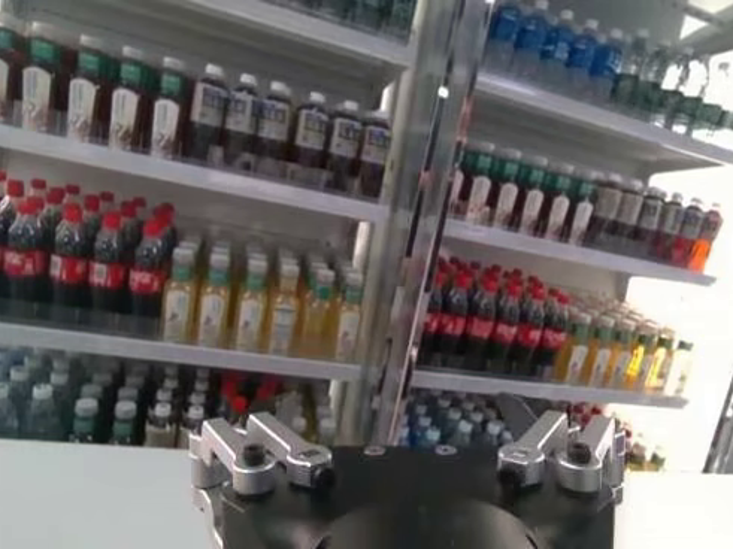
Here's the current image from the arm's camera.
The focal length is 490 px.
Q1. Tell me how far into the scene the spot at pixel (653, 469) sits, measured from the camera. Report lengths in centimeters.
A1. I'd estimate 137.7 cm.

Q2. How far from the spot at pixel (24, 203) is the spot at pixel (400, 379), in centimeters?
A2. Just about 80.3 cm.

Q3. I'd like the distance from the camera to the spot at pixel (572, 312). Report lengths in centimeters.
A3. Around 129.3 cm.

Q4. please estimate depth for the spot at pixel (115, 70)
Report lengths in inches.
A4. Close to 36.6 in.

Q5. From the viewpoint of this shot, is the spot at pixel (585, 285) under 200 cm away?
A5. yep

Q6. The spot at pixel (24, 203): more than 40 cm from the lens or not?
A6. yep

